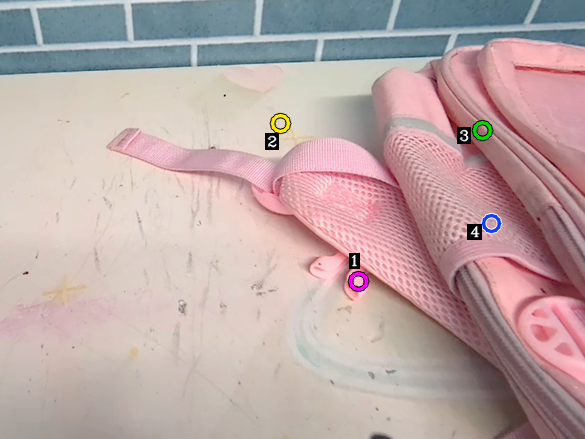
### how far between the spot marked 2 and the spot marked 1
149 millimetres

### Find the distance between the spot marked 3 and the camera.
305 millimetres

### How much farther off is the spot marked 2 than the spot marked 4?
123 millimetres

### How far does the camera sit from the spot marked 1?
268 millimetres

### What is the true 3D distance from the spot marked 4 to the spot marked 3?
77 millimetres

